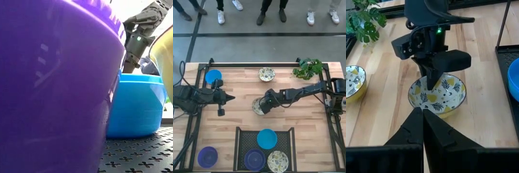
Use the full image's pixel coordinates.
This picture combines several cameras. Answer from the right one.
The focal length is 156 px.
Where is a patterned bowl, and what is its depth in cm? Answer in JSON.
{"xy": [438, 95], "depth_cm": 37.1}
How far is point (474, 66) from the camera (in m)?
0.419
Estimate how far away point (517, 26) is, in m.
0.473
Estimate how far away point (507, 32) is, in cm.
46.8
